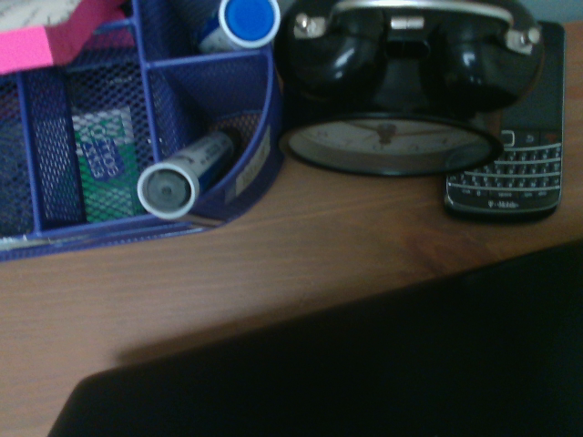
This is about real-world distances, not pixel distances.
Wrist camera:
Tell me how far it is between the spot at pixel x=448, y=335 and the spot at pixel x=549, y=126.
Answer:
12.7 centimetres
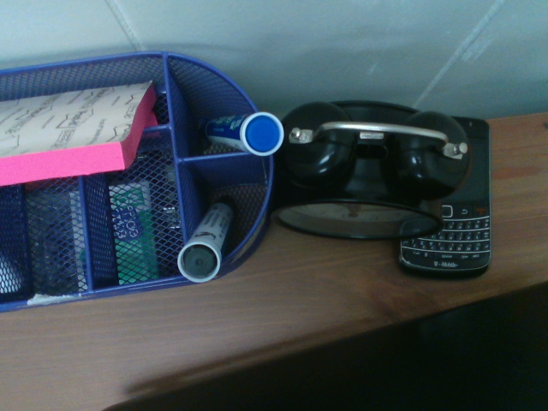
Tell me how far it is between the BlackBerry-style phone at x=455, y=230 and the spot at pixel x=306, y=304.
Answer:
10.9 centimetres
